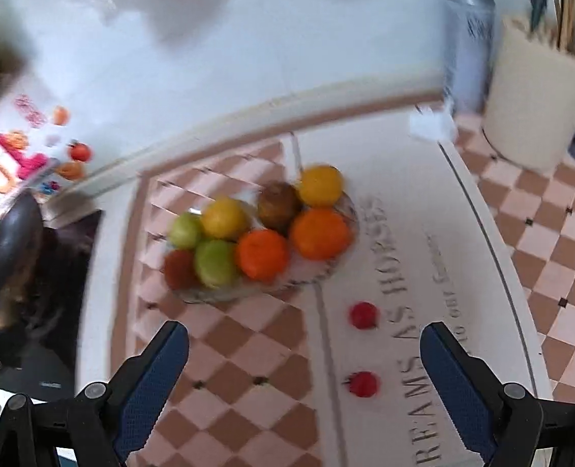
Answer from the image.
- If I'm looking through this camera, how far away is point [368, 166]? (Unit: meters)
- around 0.457 m
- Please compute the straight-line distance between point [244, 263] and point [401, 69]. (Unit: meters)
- around 0.432 m
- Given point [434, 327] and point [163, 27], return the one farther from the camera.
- point [163, 27]
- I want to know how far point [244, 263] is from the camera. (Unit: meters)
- around 0.372 m
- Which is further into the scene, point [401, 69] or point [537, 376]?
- point [401, 69]
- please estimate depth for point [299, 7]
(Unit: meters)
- around 0.380 m
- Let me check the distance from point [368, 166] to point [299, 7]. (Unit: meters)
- around 0.271 m
